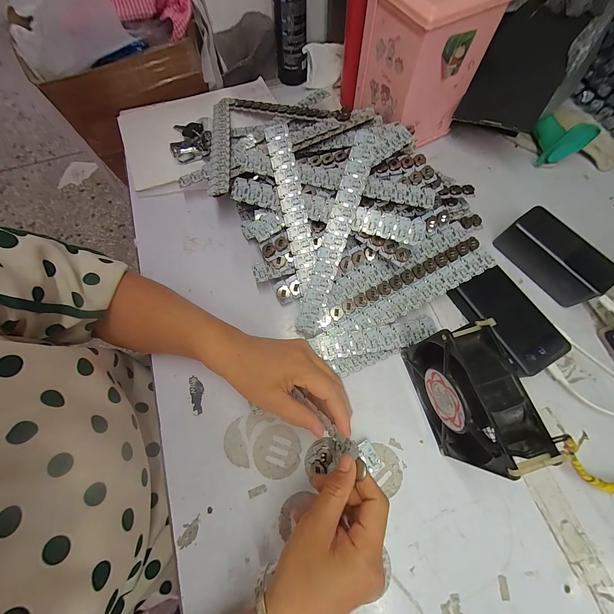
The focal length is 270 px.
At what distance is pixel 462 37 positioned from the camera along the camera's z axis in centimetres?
32.3

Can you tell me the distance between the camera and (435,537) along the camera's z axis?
0.904ft

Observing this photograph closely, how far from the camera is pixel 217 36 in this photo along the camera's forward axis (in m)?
0.477

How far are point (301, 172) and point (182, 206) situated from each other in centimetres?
20.7

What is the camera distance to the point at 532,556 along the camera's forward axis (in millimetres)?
268

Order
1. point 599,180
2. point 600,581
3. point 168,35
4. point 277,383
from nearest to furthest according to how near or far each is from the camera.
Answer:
point 277,383 → point 600,581 → point 599,180 → point 168,35

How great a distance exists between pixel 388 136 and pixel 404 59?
85 mm

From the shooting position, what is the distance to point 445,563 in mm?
268

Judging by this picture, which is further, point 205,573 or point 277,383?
point 205,573

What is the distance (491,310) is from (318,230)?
0.243m

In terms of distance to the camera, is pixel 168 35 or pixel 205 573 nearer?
pixel 205 573

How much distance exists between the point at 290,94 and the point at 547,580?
798 mm

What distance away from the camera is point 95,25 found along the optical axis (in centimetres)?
45.3

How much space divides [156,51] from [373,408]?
69.8 centimetres

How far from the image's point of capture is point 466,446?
0.275m

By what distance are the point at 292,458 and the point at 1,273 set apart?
30.9 centimetres

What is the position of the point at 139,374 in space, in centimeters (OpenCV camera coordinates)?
(-22.7, 9.2, 35.9)

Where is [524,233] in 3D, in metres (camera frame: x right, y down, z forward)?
(0.290, -0.098, 0.353)

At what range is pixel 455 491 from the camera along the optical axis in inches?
11.33

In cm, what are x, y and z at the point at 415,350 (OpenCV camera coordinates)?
(12.9, 5.1, 31.5)

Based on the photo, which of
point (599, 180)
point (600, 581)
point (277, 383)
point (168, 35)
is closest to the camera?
point (277, 383)

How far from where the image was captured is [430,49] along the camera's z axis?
1.031ft
